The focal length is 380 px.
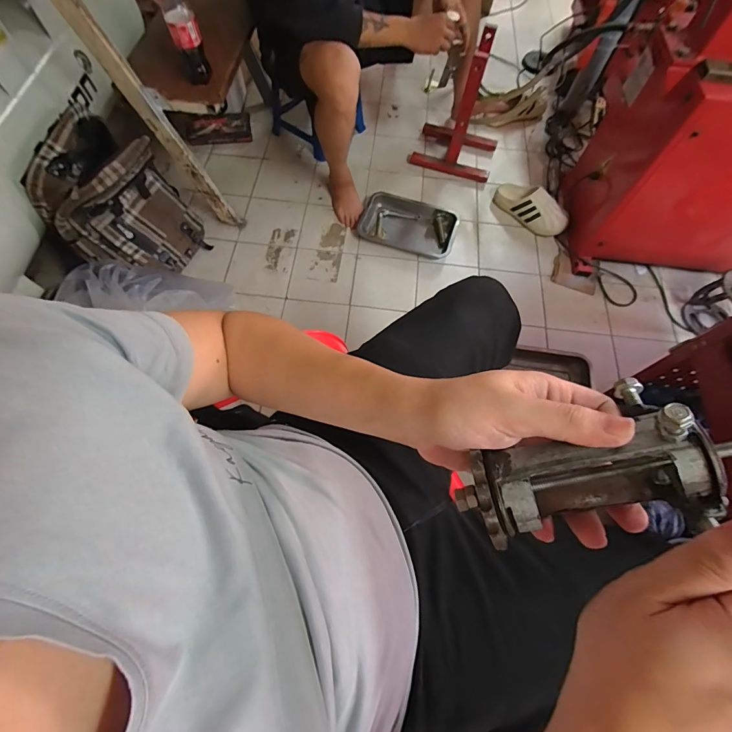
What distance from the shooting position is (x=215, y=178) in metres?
1.29

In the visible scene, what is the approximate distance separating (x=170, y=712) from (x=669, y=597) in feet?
0.71

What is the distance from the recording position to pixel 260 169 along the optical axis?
4.297 feet

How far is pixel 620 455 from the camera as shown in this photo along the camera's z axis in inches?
7.24

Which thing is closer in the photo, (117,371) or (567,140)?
(117,371)

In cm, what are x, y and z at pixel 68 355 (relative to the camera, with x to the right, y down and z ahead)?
(-15.7, -0.6, 19.9)

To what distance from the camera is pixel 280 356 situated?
315mm

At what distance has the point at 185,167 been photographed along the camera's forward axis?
102.0cm

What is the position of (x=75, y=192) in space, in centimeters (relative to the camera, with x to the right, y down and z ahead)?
(-61.5, -36.8, 80.0)

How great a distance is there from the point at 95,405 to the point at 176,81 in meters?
0.99

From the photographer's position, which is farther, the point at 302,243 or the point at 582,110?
the point at 582,110

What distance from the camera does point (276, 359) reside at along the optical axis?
315 mm

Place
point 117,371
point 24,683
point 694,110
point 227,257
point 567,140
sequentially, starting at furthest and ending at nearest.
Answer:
point 567,140 > point 227,257 > point 694,110 > point 117,371 > point 24,683

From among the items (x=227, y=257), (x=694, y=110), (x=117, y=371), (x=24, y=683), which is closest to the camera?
(x=24, y=683)

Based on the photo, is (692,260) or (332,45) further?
(692,260)

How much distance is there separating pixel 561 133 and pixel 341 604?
1715 mm

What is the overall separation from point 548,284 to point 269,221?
0.91 metres

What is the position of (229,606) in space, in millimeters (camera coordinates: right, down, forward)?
(-69, 121, 190)

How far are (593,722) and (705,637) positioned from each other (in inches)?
2.68

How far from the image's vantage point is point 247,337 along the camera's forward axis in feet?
1.08

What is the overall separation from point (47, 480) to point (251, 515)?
107mm

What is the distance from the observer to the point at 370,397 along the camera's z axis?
10.11 inches

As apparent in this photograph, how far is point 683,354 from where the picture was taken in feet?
2.33
